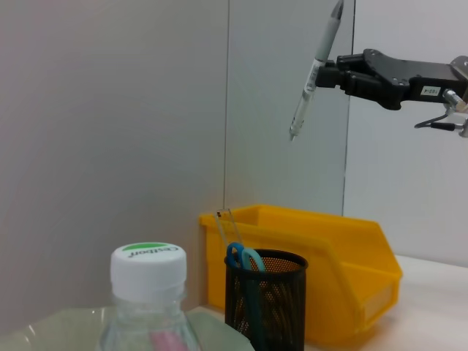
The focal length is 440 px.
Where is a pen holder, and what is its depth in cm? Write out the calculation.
Position in the image: (265, 301)
Opposite edges: (225, 300), (305, 300)
Size in the image = 305 − 225 = 80 px
Physical size ≈ 7.8 cm
Depth = focal length × physical size / size in the image = 440 × 7.8 / 80 = 42.9 cm
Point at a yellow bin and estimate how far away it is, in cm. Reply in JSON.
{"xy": [355, 273], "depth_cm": 58.1}
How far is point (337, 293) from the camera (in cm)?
46.9
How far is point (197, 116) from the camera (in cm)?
55.6
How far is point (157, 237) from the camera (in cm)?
51.8
